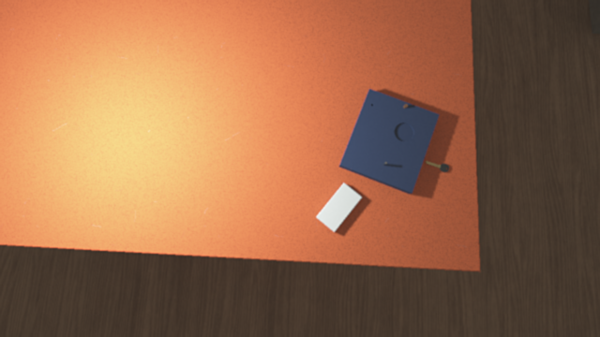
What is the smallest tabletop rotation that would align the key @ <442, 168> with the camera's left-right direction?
Roughly 11°
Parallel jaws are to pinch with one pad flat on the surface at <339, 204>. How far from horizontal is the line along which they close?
Roughly 90°
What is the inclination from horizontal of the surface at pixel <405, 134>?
Roughly 1°
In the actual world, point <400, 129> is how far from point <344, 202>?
Roughly 19.8 cm
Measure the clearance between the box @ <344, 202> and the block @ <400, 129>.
Roughly 3.0 cm
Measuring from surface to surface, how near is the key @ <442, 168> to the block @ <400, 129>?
Roughly 0.9 cm
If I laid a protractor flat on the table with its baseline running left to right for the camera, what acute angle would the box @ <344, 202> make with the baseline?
Roughly 51°
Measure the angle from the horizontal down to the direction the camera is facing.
Roughly 79°
